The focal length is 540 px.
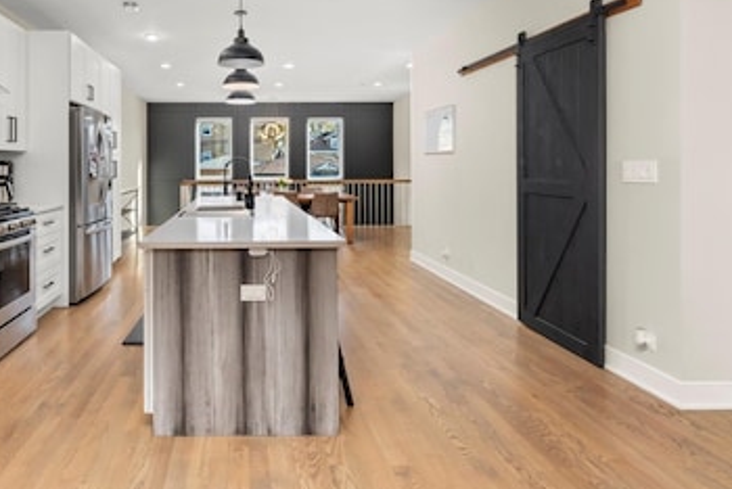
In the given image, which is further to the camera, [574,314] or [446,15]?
[446,15]

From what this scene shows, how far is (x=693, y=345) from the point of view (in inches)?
127

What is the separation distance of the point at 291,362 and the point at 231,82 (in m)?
2.75

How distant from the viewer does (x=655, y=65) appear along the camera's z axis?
320 cm

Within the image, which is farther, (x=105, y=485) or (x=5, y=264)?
(x=5, y=264)

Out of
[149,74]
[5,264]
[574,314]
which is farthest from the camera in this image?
[149,74]

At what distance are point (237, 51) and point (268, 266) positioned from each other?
1751 millimetres

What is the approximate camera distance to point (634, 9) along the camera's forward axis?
10.8 feet

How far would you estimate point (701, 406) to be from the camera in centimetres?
325

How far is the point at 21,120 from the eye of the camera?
12.7 ft

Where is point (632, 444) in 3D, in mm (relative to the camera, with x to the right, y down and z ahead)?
(1074, 827, 2765)

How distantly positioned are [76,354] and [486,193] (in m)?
3.63

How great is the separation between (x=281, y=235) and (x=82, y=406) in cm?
135

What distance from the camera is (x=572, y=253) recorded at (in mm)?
3917

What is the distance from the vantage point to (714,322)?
326 centimetres

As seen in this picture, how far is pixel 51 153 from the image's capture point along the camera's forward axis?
4.06m

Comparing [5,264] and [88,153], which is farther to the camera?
[88,153]

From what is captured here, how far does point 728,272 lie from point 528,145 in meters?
1.52

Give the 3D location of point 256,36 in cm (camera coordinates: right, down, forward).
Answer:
(-123, -230, 564)

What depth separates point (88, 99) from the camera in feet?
14.8

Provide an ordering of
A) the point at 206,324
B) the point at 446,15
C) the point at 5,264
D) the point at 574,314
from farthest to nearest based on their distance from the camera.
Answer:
the point at 446,15, the point at 574,314, the point at 5,264, the point at 206,324

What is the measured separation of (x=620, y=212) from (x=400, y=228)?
7.05 m

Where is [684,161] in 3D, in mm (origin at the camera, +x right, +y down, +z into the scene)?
(1528, -445, 3119)
